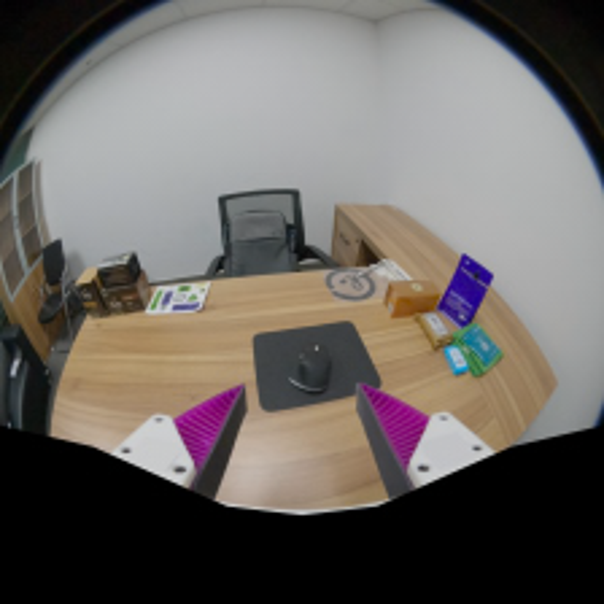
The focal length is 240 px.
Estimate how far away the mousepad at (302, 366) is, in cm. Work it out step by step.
Actual span ≈ 24.6 cm
Edges: (258, 373), (368, 357)
Span in pixels = sqrt((368 - 258)^2 + (373 - 357)^2) = 111 px
Distance from the camera = focal length * actual span / span in pixels = 240 * 24.6 / 111 = 53.2 cm
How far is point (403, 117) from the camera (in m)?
1.10
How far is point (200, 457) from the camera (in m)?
0.08
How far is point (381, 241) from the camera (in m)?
1.01
